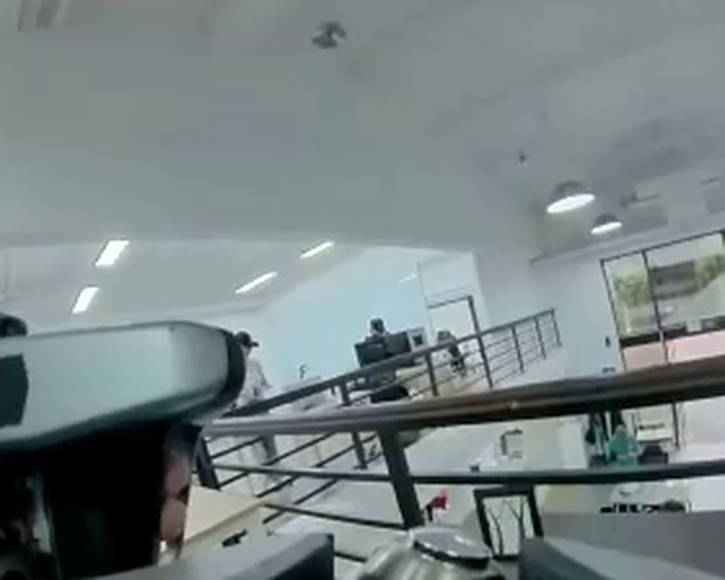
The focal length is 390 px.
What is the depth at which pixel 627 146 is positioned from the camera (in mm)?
4823

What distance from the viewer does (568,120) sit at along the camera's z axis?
14.045 feet

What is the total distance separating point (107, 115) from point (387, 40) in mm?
2159

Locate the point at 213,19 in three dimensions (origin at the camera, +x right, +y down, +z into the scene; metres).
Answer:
(-1.035, -1.825, 2.390)

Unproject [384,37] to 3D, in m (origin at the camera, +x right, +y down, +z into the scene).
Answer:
(0.127, -2.073, 2.983)

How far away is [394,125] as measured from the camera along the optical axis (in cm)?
391.3

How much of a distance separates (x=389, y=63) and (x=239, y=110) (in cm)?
144.0

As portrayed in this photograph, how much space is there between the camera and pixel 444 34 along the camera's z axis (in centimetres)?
301.8

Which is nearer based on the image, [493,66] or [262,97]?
[262,97]

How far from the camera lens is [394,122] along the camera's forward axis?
3.917 m

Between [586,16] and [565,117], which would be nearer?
[586,16]

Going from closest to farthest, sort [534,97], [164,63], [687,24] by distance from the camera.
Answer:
[164,63]
[687,24]
[534,97]

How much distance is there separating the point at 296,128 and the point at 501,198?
359.0 cm

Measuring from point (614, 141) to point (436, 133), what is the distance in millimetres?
2662

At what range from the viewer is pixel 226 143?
8.532 ft

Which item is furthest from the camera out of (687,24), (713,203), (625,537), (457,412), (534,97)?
(713,203)

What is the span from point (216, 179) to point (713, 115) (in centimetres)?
608.9

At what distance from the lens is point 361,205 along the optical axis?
351.0 centimetres

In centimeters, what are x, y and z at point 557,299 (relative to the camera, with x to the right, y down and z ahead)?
(367.4, 11.1, 680.7)

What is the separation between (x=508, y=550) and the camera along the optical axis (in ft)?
1.868

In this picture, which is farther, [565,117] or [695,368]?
[565,117]

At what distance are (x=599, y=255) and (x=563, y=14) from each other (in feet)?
15.949

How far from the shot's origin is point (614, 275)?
6.408m
